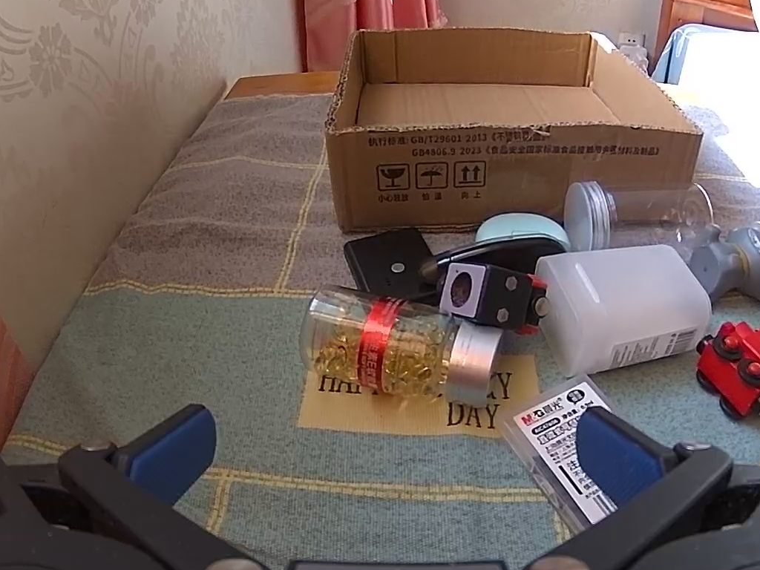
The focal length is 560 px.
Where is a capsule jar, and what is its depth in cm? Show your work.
Position in the image: (395, 345)
Opposite edges: (302, 327), (495, 371)
Apparent size = sqrt((495 - 302)^2 + (371 - 327)^2) = 198 px
Physical size ≈ 9.3 cm
Distance from the camera = focal length * physical size / apparent size = 560 * 9.3 / 198 = 26.3 cm
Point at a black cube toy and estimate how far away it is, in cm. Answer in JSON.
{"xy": [487, 293], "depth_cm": 25.3}
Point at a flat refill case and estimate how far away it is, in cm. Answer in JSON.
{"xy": [559, 433], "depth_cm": 23.8}
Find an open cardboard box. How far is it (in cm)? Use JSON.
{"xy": [513, 174], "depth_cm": 34.2}
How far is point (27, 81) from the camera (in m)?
0.262
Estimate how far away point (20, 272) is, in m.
0.271
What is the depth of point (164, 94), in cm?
45.6
